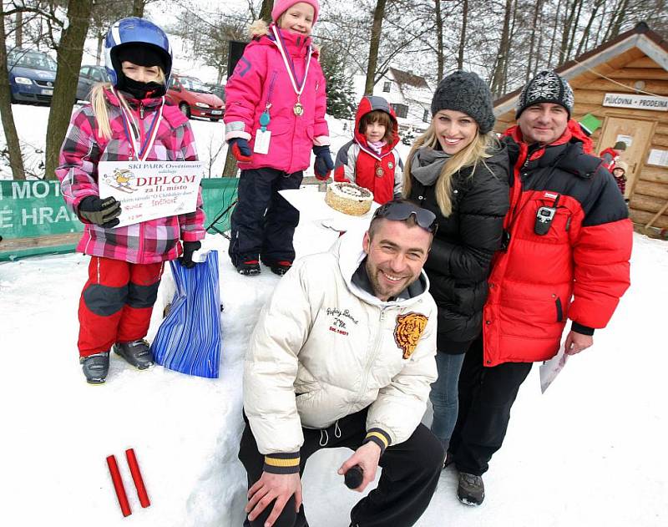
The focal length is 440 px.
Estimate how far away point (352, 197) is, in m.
2.727
